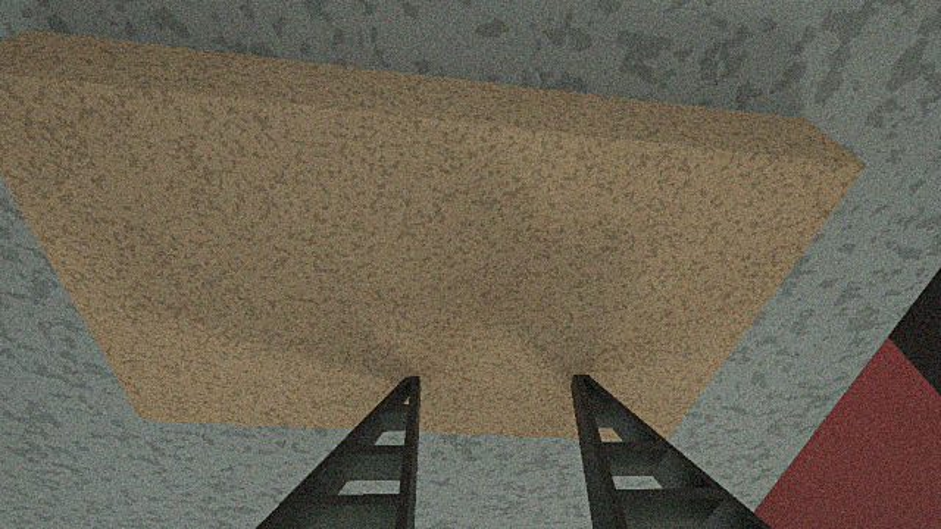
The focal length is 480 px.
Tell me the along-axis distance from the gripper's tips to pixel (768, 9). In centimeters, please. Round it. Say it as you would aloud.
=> Three centimetres.
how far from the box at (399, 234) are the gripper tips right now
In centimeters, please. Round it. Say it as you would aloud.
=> Six centimetres.
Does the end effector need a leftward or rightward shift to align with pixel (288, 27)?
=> Left.
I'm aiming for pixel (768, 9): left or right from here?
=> Right.
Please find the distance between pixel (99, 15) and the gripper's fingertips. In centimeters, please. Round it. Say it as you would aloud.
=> Twelve centimetres.
